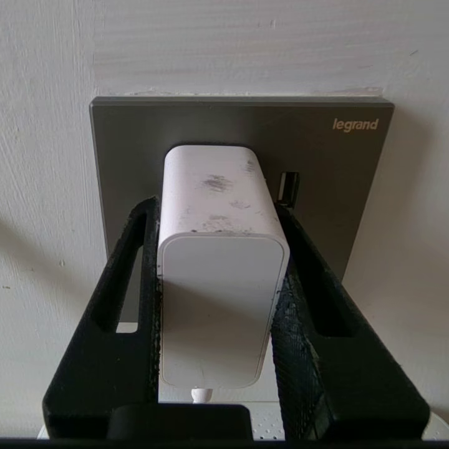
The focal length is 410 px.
**length the white adapter at (222, 247) please
I need it in inches. No need to be exact. Digits only.**
3

**As seen in the photo, which lies farther from the camera: the white adapter at (222, 247) or the dark grey wall socket at (314, 138)?**
dark grey wall socket

**In three-dimensional space, how far apart are the white adapter at (222, 247) and the dark grey wall socket at (314, 138)? I need it in inches. No need to be exact. Digits only.**
2

**Would a 0.7 in slot accommodate the white adapter at (222, 247) widthwise?**
no

